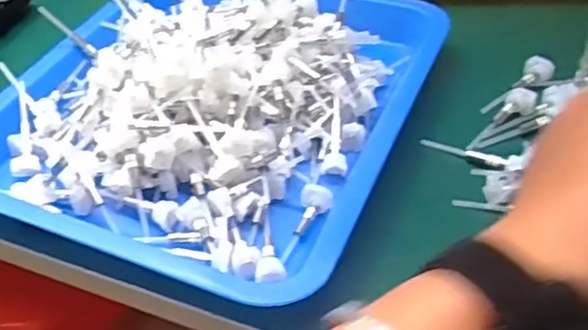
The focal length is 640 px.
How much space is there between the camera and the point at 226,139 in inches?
15.43

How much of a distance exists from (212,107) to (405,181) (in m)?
0.14

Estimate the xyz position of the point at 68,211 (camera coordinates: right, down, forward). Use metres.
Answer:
(-0.141, 0.029, 0.382)

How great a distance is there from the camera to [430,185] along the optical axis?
0.43 m

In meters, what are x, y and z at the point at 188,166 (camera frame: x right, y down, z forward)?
(-0.067, 0.002, 0.395)

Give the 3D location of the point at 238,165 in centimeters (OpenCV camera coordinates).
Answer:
(-3.5, 0.2, 38.5)

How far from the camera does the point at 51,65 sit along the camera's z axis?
0.47 m

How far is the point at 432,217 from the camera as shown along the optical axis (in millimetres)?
409

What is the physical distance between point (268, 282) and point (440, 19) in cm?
27.0

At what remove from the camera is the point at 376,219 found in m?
0.42

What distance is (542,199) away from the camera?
0.25 metres

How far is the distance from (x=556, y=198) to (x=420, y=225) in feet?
0.54

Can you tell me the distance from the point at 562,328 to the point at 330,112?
239mm

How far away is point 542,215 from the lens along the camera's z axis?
0.796ft

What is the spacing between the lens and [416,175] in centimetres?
43.7

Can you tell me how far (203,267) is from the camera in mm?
351
